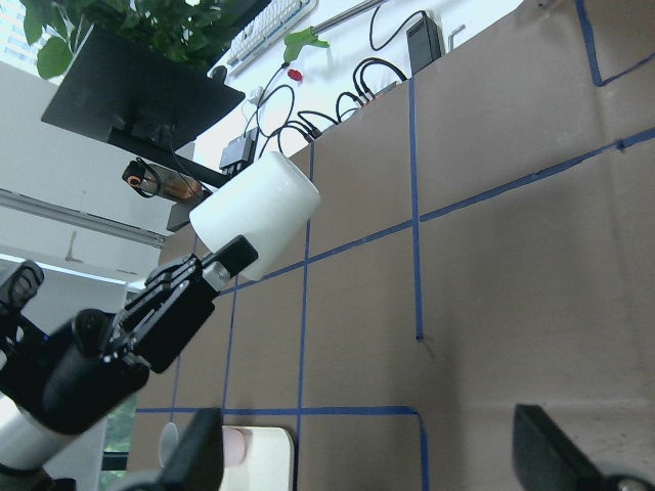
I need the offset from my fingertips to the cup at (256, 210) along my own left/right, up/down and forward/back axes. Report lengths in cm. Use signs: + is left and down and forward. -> (+7.5, -6.0, +25.2)
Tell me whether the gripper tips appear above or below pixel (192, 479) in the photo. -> above
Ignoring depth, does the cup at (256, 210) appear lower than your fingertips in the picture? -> no
